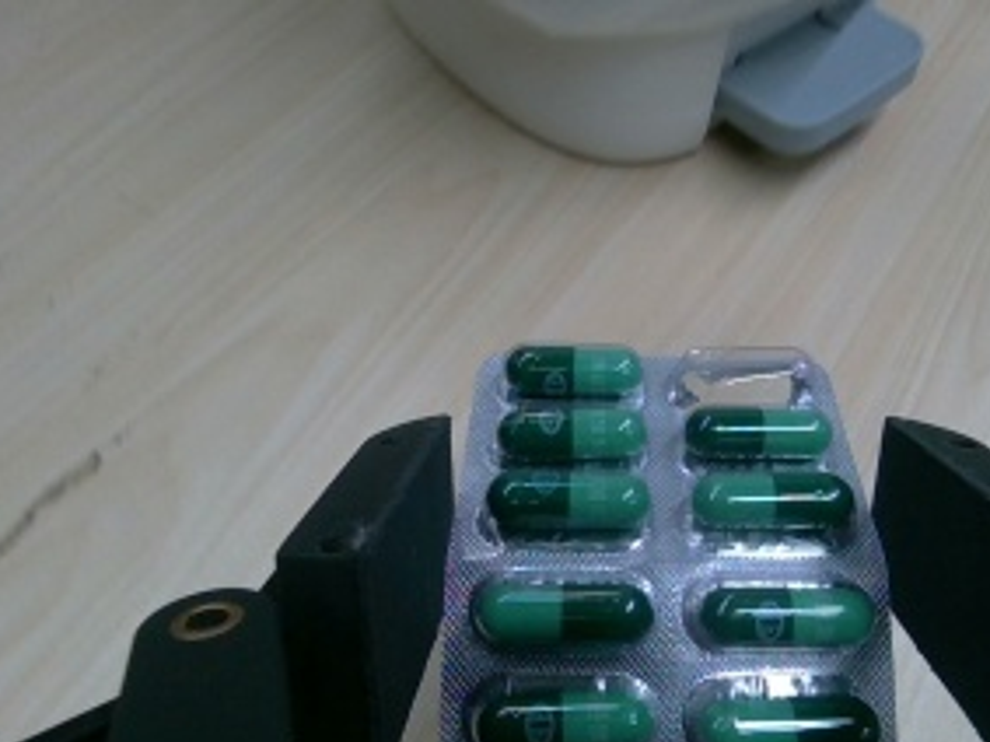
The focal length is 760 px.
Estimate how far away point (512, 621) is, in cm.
8.3
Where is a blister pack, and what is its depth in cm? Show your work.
Location: (666, 621)
Edges: (449, 591), (886, 591)
Apparent size = 886 − 449 = 437 px
Real size ≈ 5.3 cm
Depth = focal length × real size / apparent size = 760 × 5.3 / 437 = 9.2 cm
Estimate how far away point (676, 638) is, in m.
0.087
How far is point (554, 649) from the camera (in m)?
0.084
